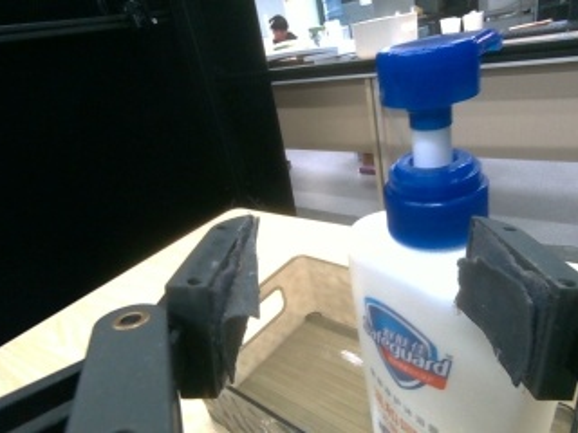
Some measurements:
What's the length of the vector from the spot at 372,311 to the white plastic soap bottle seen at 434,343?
0.1 ft
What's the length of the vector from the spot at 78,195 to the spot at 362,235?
4.3 ft
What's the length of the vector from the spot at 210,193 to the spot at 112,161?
1.3 ft
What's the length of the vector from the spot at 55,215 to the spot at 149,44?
2.1 ft
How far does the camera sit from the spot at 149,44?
4.5 ft
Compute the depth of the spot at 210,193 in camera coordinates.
5.4 ft
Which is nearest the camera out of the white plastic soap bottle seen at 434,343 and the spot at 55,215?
the white plastic soap bottle seen at 434,343
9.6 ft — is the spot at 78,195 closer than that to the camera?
yes
